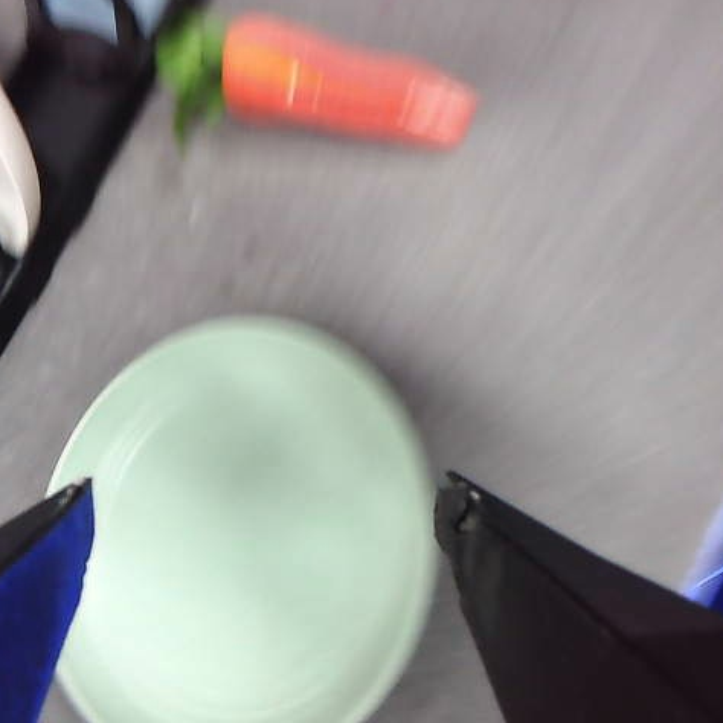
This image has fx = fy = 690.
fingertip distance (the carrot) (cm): 29.5
